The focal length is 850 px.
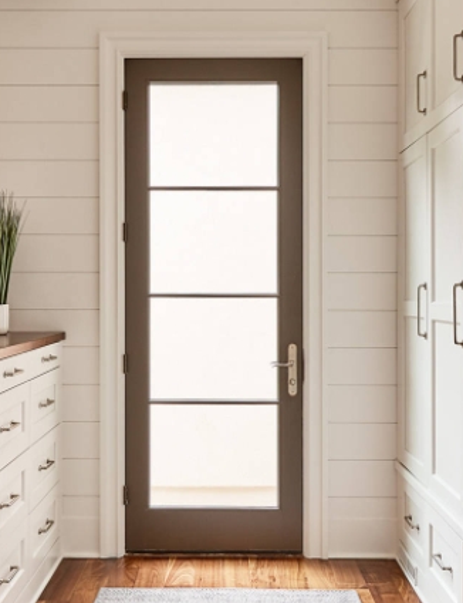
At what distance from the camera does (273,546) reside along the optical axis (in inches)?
146

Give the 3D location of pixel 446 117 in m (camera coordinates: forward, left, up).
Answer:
(2.81, -0.72, 0.61)

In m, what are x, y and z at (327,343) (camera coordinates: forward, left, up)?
(3.63, -0.41, -0.18)

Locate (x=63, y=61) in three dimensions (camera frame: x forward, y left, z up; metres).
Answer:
(3.59, 0.72, 1.02)

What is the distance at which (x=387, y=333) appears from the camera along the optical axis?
11.9 ft

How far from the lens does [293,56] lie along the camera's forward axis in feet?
11.8

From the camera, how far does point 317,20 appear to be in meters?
3.58

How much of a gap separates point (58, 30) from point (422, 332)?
197 centimetres

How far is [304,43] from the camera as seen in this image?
11.7 ft

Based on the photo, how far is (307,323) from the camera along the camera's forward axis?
143 inches

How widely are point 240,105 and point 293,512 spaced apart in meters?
1.77

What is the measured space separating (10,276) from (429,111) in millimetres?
1843

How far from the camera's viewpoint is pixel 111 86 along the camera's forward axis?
11.7ft

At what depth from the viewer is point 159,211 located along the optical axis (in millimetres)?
3655

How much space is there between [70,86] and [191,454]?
166cm

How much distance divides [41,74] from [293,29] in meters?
1.09

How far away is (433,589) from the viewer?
3.02 metres

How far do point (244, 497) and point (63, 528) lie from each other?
0.78 meters
